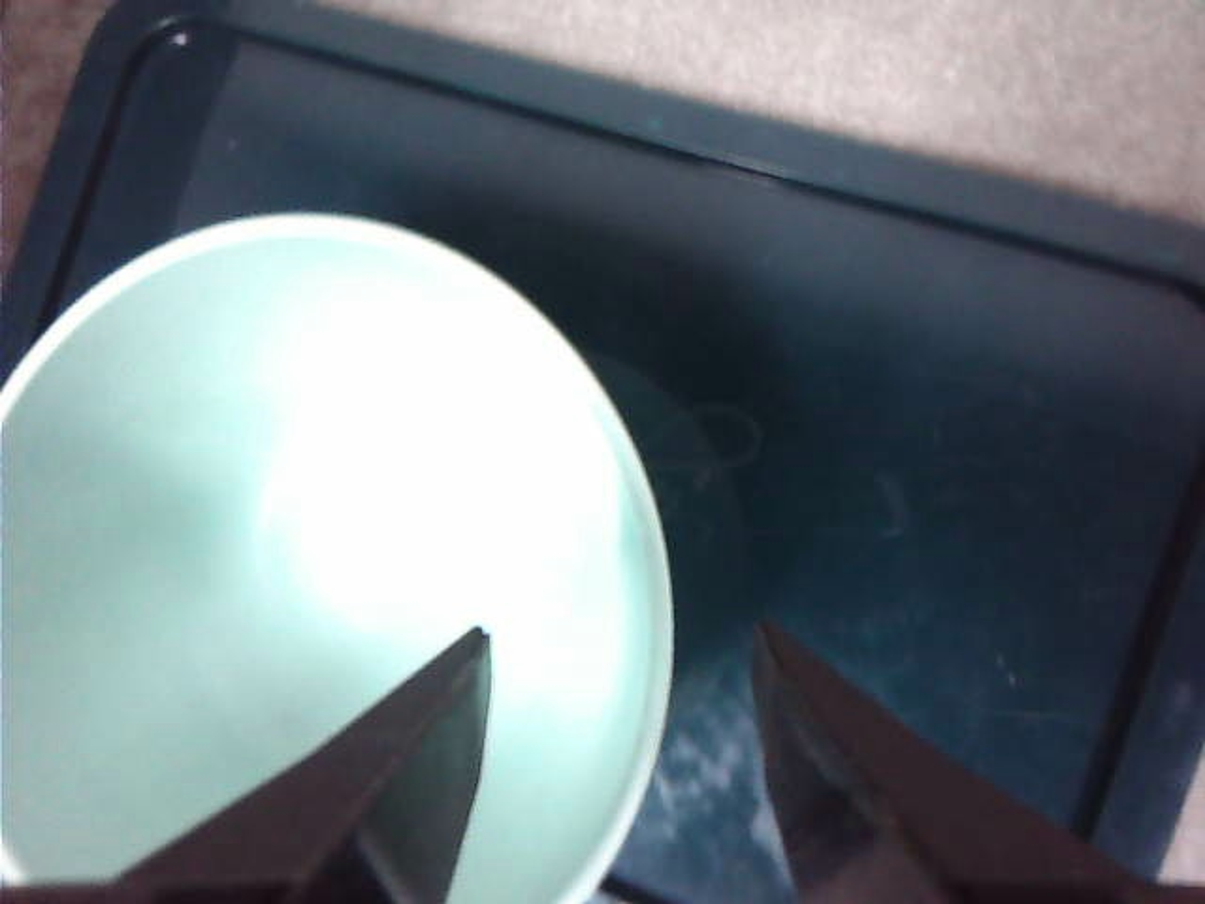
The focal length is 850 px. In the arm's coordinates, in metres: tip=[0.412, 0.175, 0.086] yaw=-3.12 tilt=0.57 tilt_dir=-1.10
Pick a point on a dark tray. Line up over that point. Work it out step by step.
Dark tray: at (906, 381)
Spot straight below the gripper: (635, 649)
Error right in the image ≈ 0.044 m
Error up in the image ≈ 0.048 m
Image right, in the arm's axes = (cos(yaw), sin(yaw)) = (cos(-3.12), sin(-3.12)) = (-1.000, -0.022)
Image up, in the arm's axes = (-sin(yaw), cos(yaw)) = (0.022, -1.000)
Move = error right × image right + error up × image up = 0.044 × (-1.000, -0.022) + 0.048 × (0.022, -1.000) = (-0.043, -0.049) m
New position = tip + move = (0.412, 0.175) + (-0.043, -0.049) = (0.369, 0.126) m
Length of the move = √((-0.043)² + (-0.049)²) = 0.065 m
Lined up already (within 0.02 m)? 0.065 ≥ 0.02, so no
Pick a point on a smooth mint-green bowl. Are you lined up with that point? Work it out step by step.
Smooth mint-green bowl: at (304, 451)
Spot straight below the gripper: (635, 649)
Error right in the image ≈ -0.079 m
Error up in the image ≈ 0.036 m
Image right, in the arm's axes = (cos(yaw), sin(yaw)) = (cos(-3.12), sin(-3.12)) = (-1.000, -0.022)
Image up, in the arm's axes = (-sin(yaw), cos(yaw)) = (0.022, -1.000)
Move = error right × image right + error up × image up = -0.079 × (-1.000, -0.022) + 0.036 × (0.022, -1.000) = (0.080, -0.034) m
New position = tip + move = (0.412, 0.175) + (0.080, -0.034) = (0.492, 0.141) m
Length of the move = √(0.080² + (-0.034)²) = 0.087 m
Lined up (within 0.02 m)? 0.087 ≥ 0.02, so no
